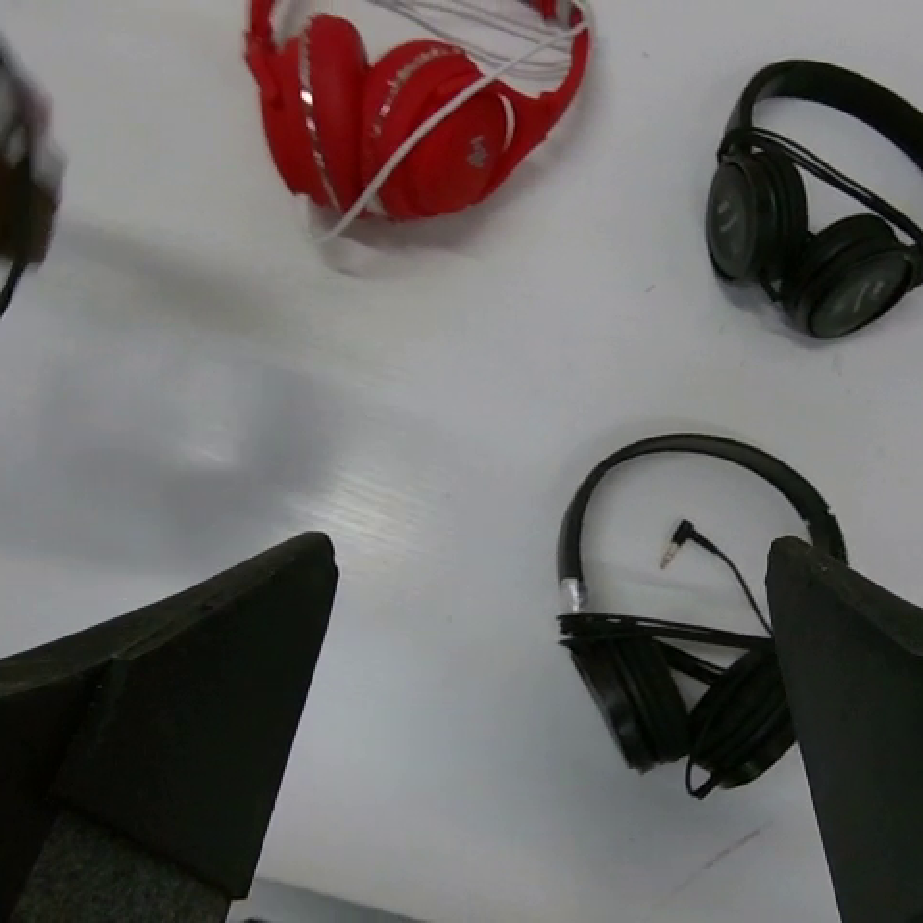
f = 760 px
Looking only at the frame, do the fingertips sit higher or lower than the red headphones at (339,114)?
lower
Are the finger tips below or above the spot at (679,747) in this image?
above
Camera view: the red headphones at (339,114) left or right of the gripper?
left
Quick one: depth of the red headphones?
33.9 centimetres
